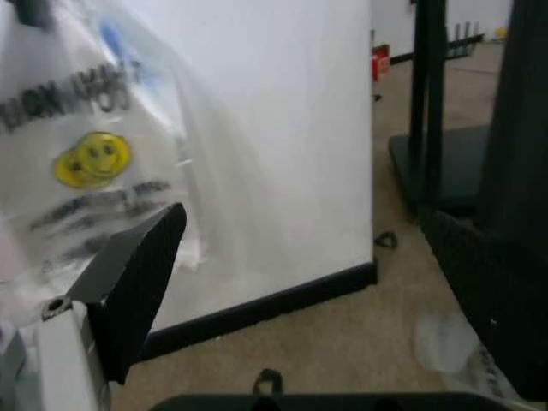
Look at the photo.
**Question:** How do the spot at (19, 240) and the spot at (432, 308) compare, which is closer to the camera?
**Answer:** The spot at (19, 240)

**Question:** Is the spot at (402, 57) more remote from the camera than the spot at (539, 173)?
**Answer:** Yes

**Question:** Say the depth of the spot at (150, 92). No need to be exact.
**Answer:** 41 centimeters

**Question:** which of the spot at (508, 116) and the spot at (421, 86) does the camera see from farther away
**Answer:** The spot at (421, 86)

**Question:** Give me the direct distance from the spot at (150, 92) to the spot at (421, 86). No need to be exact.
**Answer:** 87 centimeters

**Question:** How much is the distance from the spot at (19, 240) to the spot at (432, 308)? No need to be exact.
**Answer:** 78 centimeters

